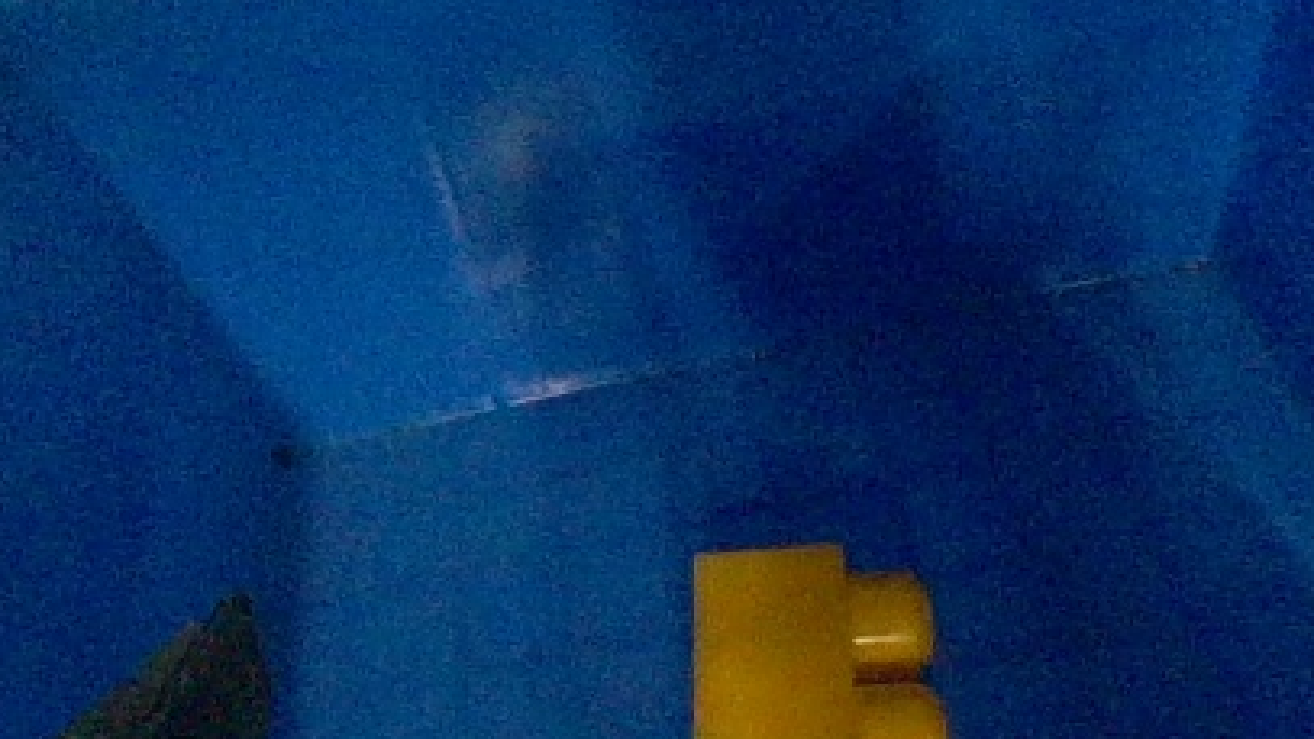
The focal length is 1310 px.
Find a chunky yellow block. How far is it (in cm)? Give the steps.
Pixel: (815, 718)
Edge pixels: (695, 692), (931, 692)
Span in pixels = 931 - 695 = 236 px
Actual span ≈ 5.6 cm
Distance = focal length · actual span / span in pixels = 1310 · 5.6 / 236 = 31.1 cm
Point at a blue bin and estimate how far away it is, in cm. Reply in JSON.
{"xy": [1092, 182], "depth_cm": 38.7}
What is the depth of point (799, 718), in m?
0.303
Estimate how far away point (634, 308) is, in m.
0.401
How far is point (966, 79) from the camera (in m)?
0.358
